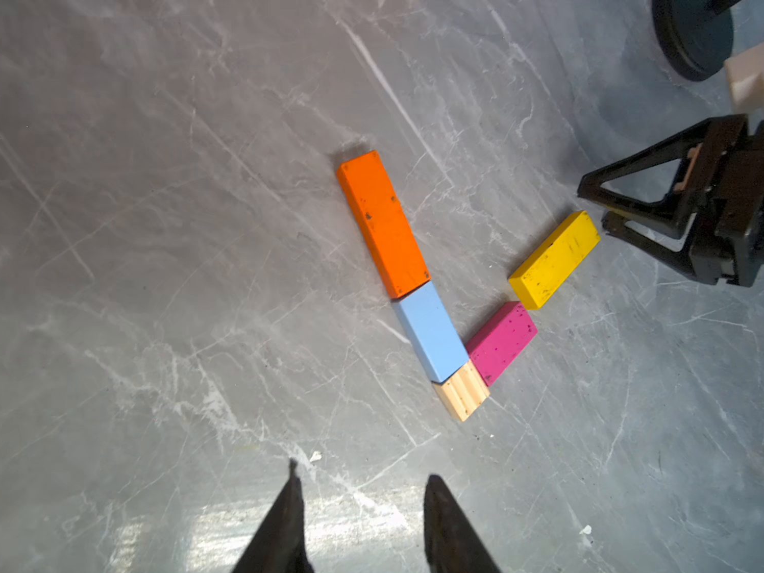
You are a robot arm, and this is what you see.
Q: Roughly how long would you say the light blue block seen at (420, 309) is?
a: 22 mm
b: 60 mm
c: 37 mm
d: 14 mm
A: b
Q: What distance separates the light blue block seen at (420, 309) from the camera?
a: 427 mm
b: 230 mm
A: b
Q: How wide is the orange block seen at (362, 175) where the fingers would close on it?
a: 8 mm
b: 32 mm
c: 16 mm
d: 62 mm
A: b
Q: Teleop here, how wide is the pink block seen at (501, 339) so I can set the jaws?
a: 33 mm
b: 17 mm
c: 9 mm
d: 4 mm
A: a
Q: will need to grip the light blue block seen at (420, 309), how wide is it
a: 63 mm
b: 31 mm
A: b
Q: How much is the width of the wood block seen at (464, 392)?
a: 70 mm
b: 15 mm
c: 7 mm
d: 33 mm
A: d
